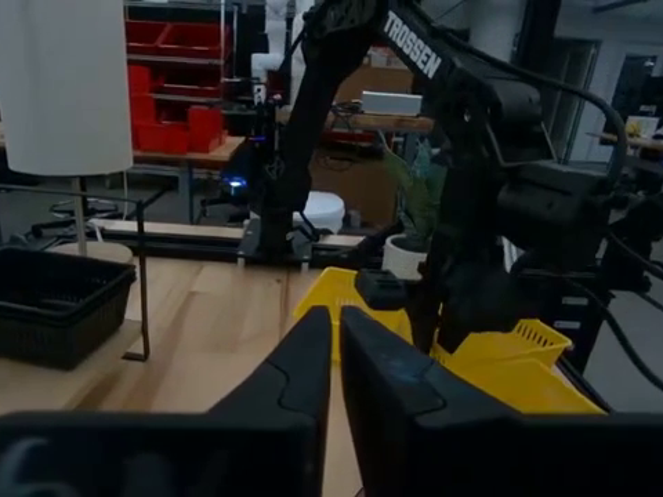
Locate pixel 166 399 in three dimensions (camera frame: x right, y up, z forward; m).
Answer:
(-0.163, -0.149, 0.426)

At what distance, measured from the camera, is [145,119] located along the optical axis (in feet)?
6.955

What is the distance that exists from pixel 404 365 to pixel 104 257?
26.44 inches

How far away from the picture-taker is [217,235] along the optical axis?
840 mm

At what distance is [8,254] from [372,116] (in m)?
2.032

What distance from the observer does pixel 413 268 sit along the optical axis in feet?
2.212

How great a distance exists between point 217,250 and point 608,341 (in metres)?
2.368

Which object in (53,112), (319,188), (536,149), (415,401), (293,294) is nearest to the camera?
(415,401)

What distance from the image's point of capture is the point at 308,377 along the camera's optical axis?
0.226 feet

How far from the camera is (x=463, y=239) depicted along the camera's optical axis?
0.393m

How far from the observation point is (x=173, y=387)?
445mm

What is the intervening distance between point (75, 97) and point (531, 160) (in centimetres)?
51.1

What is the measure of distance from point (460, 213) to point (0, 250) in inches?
18.11

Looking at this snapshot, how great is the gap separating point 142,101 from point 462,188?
7.378ft

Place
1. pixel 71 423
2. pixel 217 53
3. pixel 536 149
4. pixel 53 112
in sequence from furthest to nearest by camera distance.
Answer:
1. pixel 217 53
2. pixel 53 112
3. pixel 536 149
4. pixel 71 423

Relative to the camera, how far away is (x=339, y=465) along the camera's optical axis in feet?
1.226

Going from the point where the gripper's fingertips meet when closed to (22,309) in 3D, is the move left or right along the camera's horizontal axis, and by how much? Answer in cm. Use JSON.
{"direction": "left", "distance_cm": 25.3}

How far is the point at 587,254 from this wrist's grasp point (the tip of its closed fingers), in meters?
0.294

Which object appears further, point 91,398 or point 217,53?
point 217,53

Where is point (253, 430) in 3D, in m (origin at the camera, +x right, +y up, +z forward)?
(-0.006, -0.014, 0.034)

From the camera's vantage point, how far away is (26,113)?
0.509 meters

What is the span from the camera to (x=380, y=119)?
2.266m

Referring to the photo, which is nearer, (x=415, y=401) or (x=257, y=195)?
(x=415, y=401)

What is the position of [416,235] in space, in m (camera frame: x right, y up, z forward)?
(0.129, 0.020, 0.700)

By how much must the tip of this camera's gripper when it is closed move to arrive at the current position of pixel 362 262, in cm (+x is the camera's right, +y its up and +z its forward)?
(4.9, -0.5, 66.2)

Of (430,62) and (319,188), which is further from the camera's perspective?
(319,188)

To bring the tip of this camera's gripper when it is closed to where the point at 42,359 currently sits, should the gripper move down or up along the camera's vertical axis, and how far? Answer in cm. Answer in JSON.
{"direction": "down", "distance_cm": 7.7}
